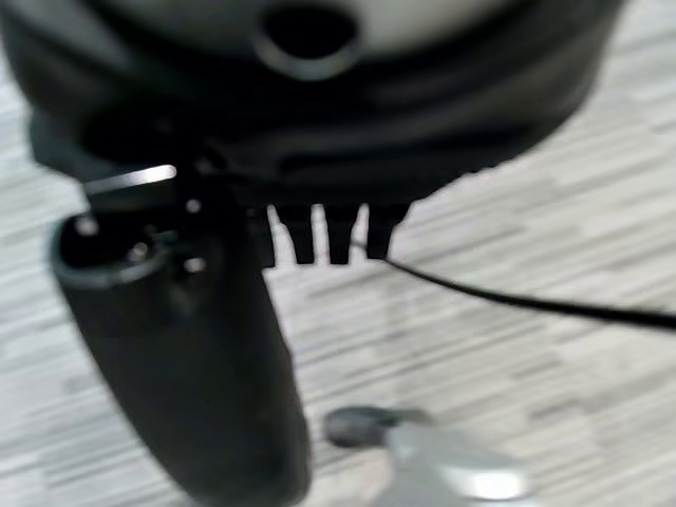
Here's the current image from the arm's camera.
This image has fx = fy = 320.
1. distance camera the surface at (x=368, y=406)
Close to 54.0 cm.
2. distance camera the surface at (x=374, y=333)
Close to 56.2 cm.
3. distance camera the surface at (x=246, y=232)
Close to 6.6 cm.
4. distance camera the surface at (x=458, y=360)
Close to 55.4 cm.
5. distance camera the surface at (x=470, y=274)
Close to 59.7 cm.
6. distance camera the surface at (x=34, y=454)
Close to 53.2 cm.
